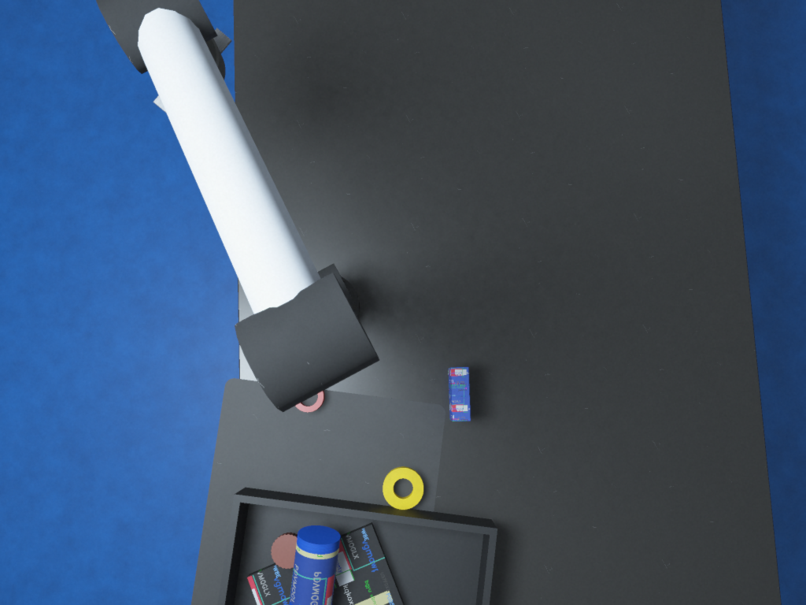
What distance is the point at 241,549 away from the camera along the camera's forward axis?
1.128 metres

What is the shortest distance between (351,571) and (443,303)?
0.449 m

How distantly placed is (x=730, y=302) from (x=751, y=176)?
1073 millimetres

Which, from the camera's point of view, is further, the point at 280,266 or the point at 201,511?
the point at 201,511

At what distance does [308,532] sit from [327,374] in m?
0.590

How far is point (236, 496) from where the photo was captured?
1075mm

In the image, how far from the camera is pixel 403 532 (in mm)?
1138

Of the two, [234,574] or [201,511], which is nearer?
[234,574]

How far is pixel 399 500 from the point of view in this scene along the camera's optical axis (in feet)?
3.701

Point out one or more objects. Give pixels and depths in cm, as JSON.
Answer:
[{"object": "box", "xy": [459, 394], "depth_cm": 109.7}]

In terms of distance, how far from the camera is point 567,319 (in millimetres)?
1180

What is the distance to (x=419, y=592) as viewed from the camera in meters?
1.127

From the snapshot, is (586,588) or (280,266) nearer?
(280,266)

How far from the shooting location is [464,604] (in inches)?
44.28

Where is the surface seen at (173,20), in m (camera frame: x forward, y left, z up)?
(0.692, 0.223, 0.274)

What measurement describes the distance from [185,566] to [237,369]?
55.1cm

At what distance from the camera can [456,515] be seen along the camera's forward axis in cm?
113.6

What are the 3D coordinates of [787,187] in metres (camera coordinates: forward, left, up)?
(2.071, -1.119, 0.335)
